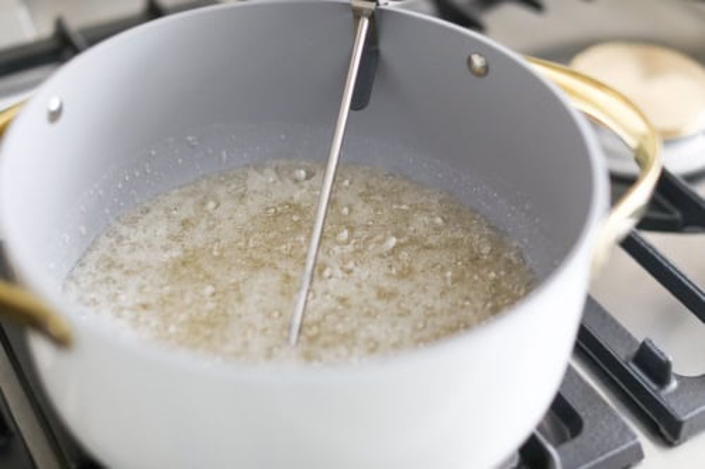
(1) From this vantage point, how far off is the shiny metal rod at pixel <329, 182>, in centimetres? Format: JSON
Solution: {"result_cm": 68.0}
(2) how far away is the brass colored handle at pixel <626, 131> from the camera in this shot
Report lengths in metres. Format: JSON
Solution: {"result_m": 0.652}
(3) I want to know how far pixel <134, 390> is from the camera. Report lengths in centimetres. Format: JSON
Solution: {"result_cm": 53.8}
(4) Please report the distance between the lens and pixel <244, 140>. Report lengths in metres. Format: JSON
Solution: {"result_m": 0.760}
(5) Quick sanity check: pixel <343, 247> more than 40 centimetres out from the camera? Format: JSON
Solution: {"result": true}
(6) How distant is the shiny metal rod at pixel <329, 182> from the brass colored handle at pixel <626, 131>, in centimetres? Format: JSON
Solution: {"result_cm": 13.8}
